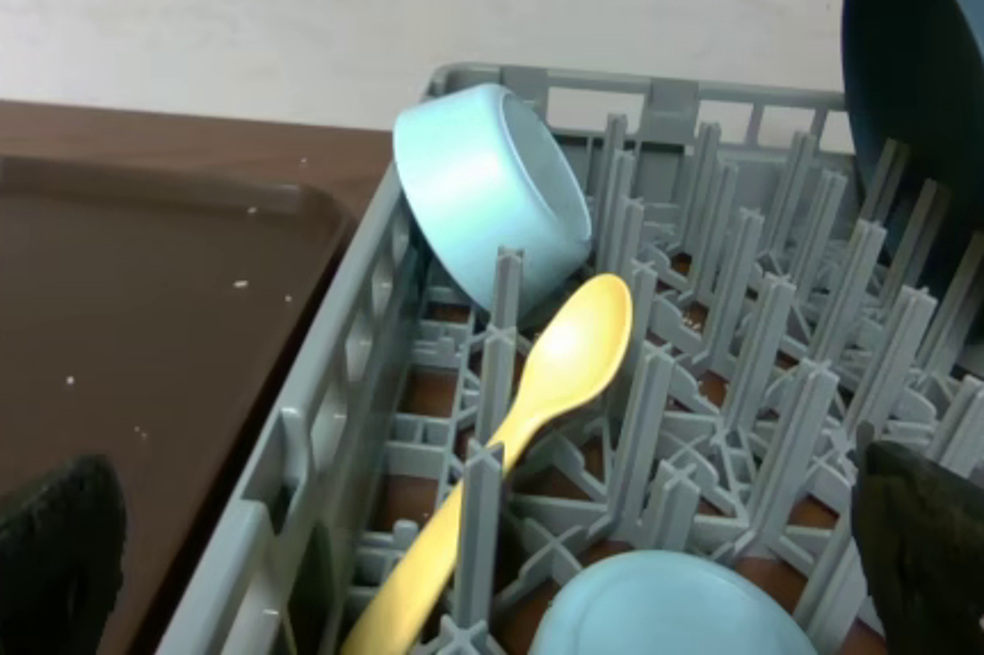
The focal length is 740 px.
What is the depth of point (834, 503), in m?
0.289
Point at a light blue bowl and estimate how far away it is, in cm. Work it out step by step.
Position in the image: (492, 190)
Opposite edges: (442, 99), (547, 294)
Apparent size = √((547 - 442)² + (294 - 99)²) = 221 px
True size ≈ 10.3 cm
Distance from the camera = focal length × true size / apparent size = 740 × 10.3 / 221 = 34.5 cm
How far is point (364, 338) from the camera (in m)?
0.275
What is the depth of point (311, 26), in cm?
58.6
